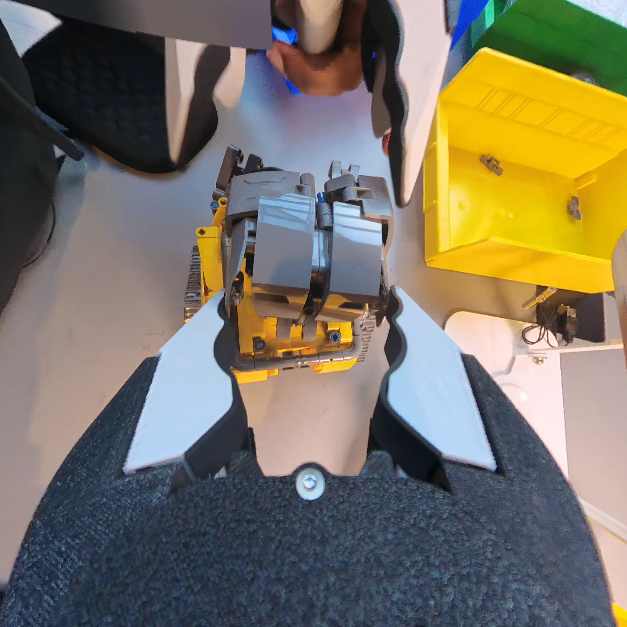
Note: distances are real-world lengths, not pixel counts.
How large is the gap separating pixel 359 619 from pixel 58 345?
310 mm

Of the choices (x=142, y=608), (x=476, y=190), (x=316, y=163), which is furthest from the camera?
(x=476, y=190)

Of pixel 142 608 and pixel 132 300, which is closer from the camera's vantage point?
pixel 142 608

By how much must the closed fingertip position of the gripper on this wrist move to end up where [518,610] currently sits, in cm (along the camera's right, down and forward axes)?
(2.9, 5.7, -11.5)

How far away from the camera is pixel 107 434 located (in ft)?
0.210

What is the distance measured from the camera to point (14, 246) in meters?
0.229

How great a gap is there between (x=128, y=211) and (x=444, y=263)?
1.148 feet

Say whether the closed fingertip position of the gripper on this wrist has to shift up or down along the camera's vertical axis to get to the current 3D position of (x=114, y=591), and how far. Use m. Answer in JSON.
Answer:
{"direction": "down", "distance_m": 0.056}

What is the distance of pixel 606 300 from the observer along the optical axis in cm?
38.5

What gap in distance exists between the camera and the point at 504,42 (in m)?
0.365

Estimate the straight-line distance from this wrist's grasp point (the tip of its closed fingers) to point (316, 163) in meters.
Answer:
0.243

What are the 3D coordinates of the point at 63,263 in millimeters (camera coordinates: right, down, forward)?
(-237, -47, 249)

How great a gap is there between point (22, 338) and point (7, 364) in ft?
0.077

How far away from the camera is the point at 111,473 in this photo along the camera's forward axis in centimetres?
5.6

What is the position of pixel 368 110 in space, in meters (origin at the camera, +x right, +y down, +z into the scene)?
(0.075, -0.275, 0.356)

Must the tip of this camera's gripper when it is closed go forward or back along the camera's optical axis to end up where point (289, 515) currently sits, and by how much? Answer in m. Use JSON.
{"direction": "back", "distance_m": 0.106}

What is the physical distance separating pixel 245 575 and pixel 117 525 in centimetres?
2.7

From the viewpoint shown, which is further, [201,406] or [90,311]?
[90,311]

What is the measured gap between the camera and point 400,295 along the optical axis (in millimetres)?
122

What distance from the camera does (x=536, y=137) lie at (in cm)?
35.1

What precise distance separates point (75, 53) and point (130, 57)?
50mm

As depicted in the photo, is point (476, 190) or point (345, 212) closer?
point (345, 212)

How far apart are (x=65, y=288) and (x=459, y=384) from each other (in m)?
0.325

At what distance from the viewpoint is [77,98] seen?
0.259 meters

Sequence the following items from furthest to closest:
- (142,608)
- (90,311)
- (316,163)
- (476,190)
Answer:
(476,190) → (316,163) → (90,311) → (142,608)

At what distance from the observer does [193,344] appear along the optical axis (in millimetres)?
93

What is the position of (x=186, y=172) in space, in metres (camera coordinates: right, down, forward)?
(-0.139, -0.155, 0.290)
